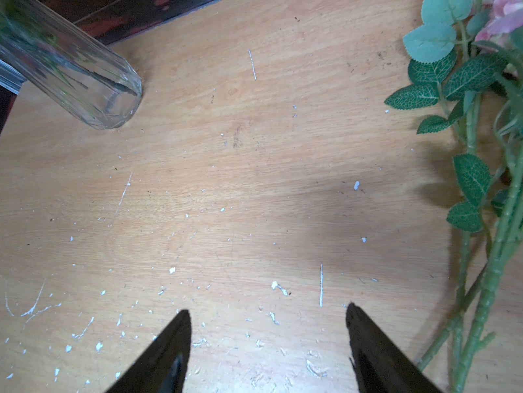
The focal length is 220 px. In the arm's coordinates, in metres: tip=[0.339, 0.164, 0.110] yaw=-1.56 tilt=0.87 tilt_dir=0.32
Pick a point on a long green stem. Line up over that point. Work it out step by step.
Long green stem: at (496, 264)
Spot straight below the gripper: (306, 302)
Gap right in the image ≈ 0.121 m
Gap up in the image ≈ 0.026 m
Image right, in the arm's axes = (cos(yaw), sin(yaw)) = (cos(-1.56), sin(-1.56)) = (0.011, -1.000)
Image up, in the arm's axes = (-sin(yaw), cos(yaw)) = (1.000, 0.011)
Move = gap right × image right + gap up × image up = 0.121 × (0.011, -1.000) + 0.026 × (1.000, 0.011) = (0.027, -0.121) m
Goal = tip + move = (0.339, 0.164) + (0.027, -0.121) = (0.366, 0.043) m
Distance to move = √(0.027² + (-0.121)²) = 0.124 m
Already lined up (within 0.02 m)? 0.124 ≥ 0.02, so no
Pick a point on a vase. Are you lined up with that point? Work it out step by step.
Vase: at (91, 81)
Spot straight below the gripper: (306, 302)
Gap right in the image ≈ -0.265 m
Gap up in the image ≈ 0.249 m
Image right, in the arm's axes = (cos(yaw), sin(yaw)) = (cos(-1.56), sin(-1.56)) = (0.011, -1.000)
Image up, in the arm's axes = (-sin(yaw), cos(yaw)) = (1.000, 0.011)
Move = gap right × image right + gap up × image up = -0.265 × (0.011, -1.000) + 0.249 × (1.000, 0.011) = (0.246, 0.268) m
Goal = tip + move = (0.339, 0.164) + (0.246, 0.268) = (0.585, 0.432) m
Distance to move = √(0.246² + 0.268²) = 0.364 m
Lined up (within 0.02 m)? 0.364 ≥ 0.02, so no
